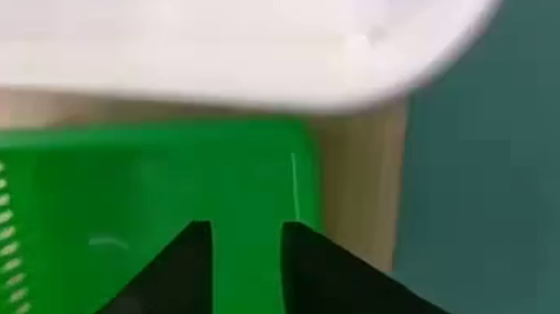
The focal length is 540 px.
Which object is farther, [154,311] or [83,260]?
[83,260]

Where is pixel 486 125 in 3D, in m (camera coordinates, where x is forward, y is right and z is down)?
(0.232, 0.083, -0.013)

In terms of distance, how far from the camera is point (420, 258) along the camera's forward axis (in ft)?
0.823

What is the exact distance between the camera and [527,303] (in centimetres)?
24.3

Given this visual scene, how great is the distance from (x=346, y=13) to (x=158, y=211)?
4.57 inches

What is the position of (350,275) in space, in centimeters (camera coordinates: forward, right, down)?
(8.2, 1.0, 1.8)

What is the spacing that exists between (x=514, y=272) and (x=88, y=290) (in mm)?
191

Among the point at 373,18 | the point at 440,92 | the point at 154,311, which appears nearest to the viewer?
the point at 154,311

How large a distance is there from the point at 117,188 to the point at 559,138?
7.22 inches

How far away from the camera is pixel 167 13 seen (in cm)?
21.4

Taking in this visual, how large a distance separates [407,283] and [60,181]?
166 mm

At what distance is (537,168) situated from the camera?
0.231 m

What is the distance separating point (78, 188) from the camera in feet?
0.771

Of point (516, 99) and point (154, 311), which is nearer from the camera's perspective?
point (154, 311)

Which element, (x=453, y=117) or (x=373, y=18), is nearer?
(x=373, y=18)

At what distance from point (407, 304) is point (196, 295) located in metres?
0.028

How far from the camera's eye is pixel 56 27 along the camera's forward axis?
0.226 m

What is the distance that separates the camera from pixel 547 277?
23.9cm

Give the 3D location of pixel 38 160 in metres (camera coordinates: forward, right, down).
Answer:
(0.229, -0.109, 0.002)

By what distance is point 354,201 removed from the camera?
0.693 feet

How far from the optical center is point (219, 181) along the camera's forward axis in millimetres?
228

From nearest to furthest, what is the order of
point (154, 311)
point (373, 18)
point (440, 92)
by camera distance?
point (154, 311)
point (373, 18)
point (440, 92)

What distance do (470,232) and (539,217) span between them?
0.027m
